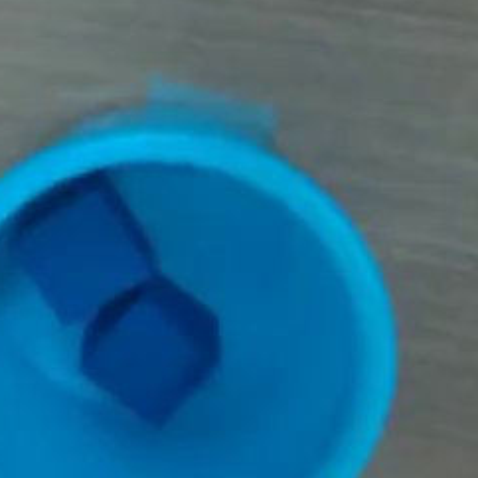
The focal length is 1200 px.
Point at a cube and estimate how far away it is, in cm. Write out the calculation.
Pixel: (153, 346)
Opposite edges: (104, 310), (200, 382)
Apparent size = √((200 - 104)² + (382 - 310)²) = 120 px
Physical size ≈ 2.9 cm
Distance from the camera = focal length · physical size / apparent size = 1200 · 2.9 / 120 = 29.0 cm
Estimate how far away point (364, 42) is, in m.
0.30
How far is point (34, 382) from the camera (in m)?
0.32
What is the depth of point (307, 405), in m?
0.27
